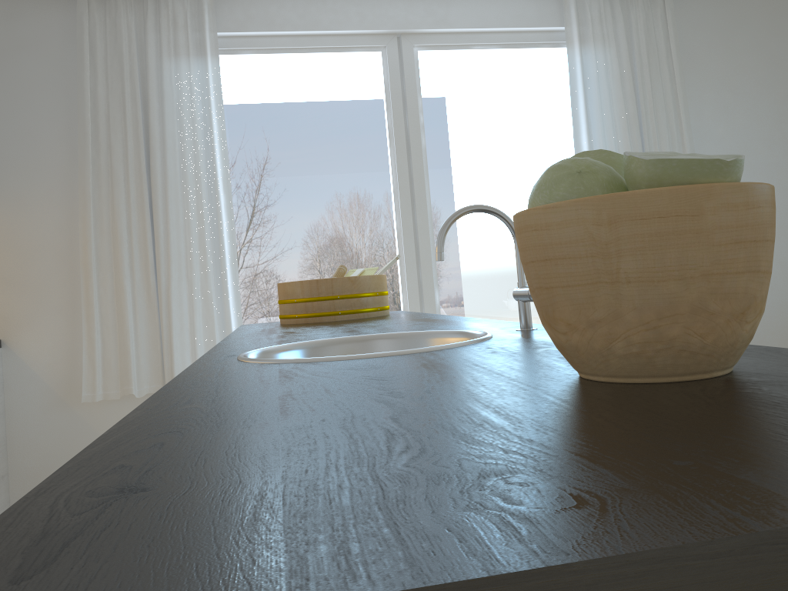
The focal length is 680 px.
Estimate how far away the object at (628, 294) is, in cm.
57.0
